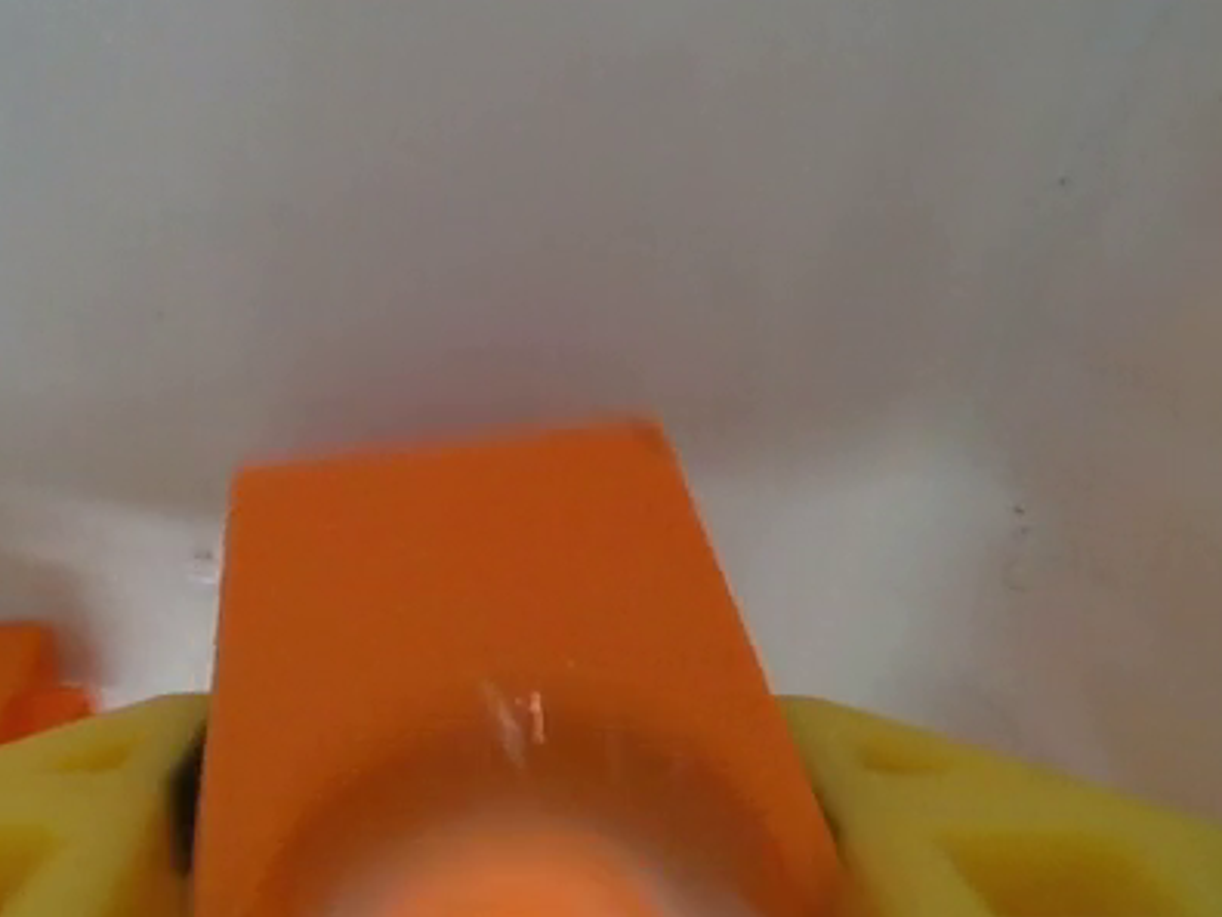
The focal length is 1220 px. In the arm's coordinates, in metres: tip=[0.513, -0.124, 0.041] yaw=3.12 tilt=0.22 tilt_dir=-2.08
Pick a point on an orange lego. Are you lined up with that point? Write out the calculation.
Orange lego: at (445, 612)
Where the gripper would land: (490, 751)
Error right in the image ≈ -0.003 m
Error up in the image ≈ 0.016 m
Image right, in the arm's axes = (cos(yaw), sin(yaw)) = (cos(3.12), sin(3.12)) = (-1.000, 0.022)
Image up, in the arm's axes = (-sin(yaw), cos(yaw)) = (-0.022, -1.000)
Move = error right · image right + error up · image up = -0.003 · (-1.000, 0.022) + 0.016 · (-0.022, -1.000) = (0.003, -0.016) m
New position = tip + move = (0.513, -0.124) + (0.003, -0.016) = (0.516, -0.140) m
Distance to move = √(0.003² + (-0.016)²) = 0.016 m
Lined up (within 0.02 m)? 0.016 < 0.02, so yes
